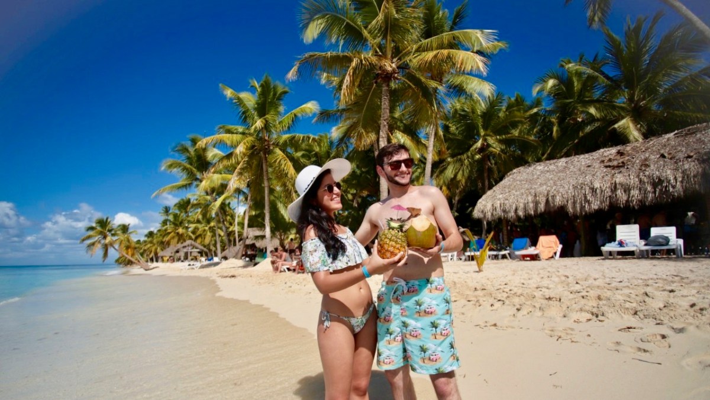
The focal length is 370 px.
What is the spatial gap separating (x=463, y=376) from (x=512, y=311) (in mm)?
1859

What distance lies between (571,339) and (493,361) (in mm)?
789

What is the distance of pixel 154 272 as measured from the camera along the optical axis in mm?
34906

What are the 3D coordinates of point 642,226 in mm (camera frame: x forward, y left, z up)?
(12539, -9695, -897)

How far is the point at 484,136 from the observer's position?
65.2 ft

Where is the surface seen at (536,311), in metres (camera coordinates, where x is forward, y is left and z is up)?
(4.27, -2.08, -1.28)

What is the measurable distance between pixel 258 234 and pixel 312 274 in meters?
33.7

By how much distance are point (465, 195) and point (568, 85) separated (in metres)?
9.65

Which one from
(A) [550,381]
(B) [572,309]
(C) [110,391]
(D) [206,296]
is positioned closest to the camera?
(A) [550,381]

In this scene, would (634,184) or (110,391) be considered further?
(634,184)

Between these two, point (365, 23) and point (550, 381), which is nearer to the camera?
point (550, 381)

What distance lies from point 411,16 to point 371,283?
790 cm

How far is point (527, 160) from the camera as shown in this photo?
21578 millimetres

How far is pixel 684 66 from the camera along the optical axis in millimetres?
15258

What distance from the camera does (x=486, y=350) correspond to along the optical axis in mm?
3348

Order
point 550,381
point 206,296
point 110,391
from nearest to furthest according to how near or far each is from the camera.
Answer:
point 550,381
point 110,391
point 206,296

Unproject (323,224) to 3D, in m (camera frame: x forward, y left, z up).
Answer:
(1.81, 0.15, -0.12)

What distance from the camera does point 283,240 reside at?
115 feet

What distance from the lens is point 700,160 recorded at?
10.2 meters

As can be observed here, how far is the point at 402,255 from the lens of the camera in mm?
1615

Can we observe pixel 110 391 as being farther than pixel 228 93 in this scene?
No

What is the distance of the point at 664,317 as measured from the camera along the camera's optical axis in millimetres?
3467

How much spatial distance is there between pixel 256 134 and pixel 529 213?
42.5ft
